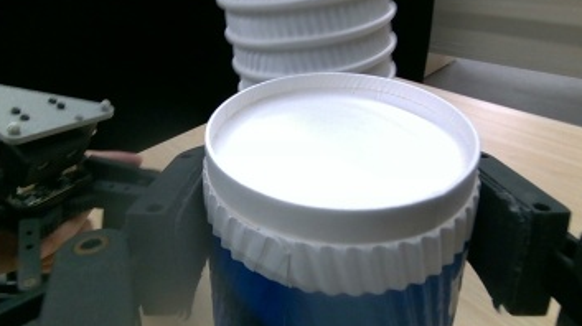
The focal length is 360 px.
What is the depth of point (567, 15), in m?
1.283
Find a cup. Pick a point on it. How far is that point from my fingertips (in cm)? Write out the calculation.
Where the fingertips would meet: pixel (327, 173), depth ~ 11.2 cm
Cup: pixel (342, 180), depth ~ 7.0 cm
Ahead = object depth - fingertip depth = 7.0 - 11.2 = -4.2 cm
Right of the fingertips ~ -0.1 cm
Down from the fingertips ~ -0.2 cm
Straight-line distance = sqrt(ahead**2 + right**2 + down**2) = sqrt((-4.2)**2 + (-0.1)**2 + (-0.2)**2) = 4.2 cm
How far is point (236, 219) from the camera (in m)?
0.068
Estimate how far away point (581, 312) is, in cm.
6.5
